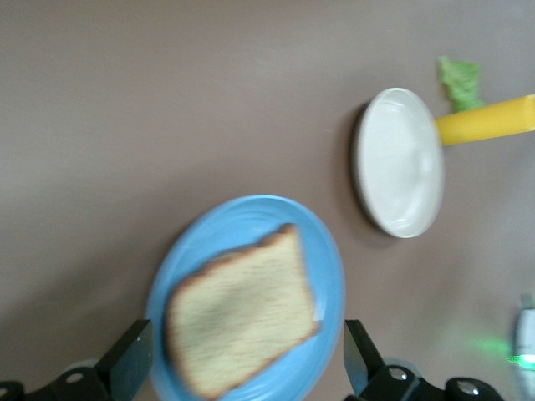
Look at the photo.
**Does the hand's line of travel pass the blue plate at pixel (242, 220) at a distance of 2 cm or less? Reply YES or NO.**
NO.

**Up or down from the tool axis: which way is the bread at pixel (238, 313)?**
Down.

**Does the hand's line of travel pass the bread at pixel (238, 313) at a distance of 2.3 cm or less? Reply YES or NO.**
NO.

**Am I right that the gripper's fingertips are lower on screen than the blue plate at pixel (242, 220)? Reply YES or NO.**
YES.

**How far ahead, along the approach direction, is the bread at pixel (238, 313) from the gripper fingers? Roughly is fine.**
10 cm.

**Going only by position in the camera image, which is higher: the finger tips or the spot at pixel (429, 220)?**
The spot at pixel (429, 220).

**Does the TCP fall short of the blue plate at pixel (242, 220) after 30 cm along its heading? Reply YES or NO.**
NO.

